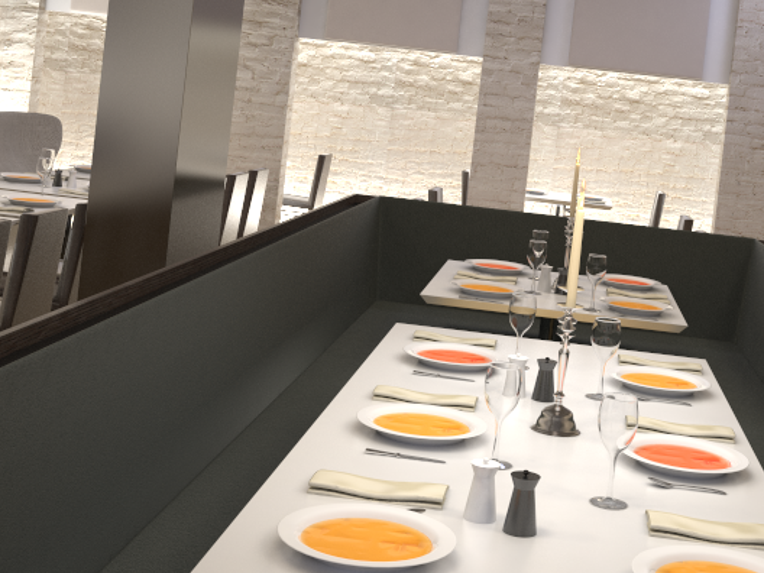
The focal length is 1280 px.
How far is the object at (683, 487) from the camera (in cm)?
289.6
